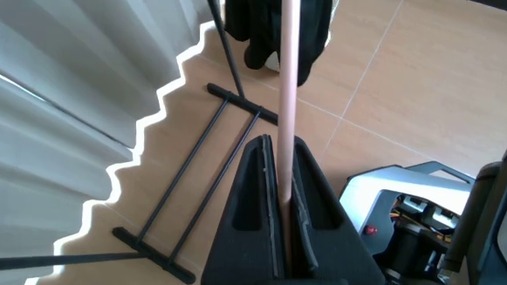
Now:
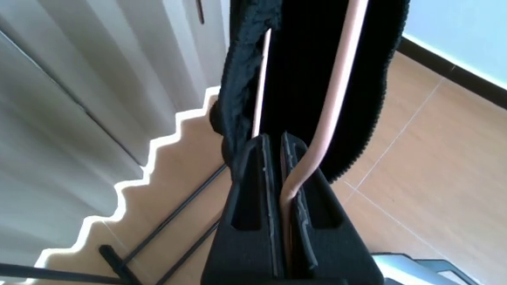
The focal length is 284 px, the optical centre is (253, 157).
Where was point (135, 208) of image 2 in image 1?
[133, 187]
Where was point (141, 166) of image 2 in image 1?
[130, 148]
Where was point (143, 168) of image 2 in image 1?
[132, 150]
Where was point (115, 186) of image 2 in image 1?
[107, 169]
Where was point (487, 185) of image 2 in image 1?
[467, 83]
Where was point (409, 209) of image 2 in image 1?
[396, 124]
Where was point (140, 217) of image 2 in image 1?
[142, 194]
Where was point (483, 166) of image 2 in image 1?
[461, 65]
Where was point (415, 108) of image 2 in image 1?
[386, 22]
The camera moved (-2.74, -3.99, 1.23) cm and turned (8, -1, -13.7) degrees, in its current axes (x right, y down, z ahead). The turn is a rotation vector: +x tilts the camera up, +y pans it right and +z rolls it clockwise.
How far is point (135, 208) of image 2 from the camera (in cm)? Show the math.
Match in image 1: (133, 187)
Lens distortion: small
Without the rotation = (133, 187) rotated by (-8, 1, 13.7) degrees = (128, 198)
Shift in y = 198 - 208 = -10 px
Pixels from centre = 198 - 157 = 41 px
Depth = (focal length · move down - pixels from centre · move ahead) / shift = (284 · (-3.99) - 41 · 1.23) / (-10) = (-1133.16 - 50.43) / (-10) = -1183.59 / (-10) = 118.4 cm
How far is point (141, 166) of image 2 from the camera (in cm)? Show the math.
Match in image 1: (130, 148)
Lens distortion: small
Without the rotation = (130, 148) rotated by (-8, 1, 13.7) degrees = (137, 159)
Shift in y = 159 - 166 = -7 px, too small to triangulate
Estimated depth ≈ 124.0 cm
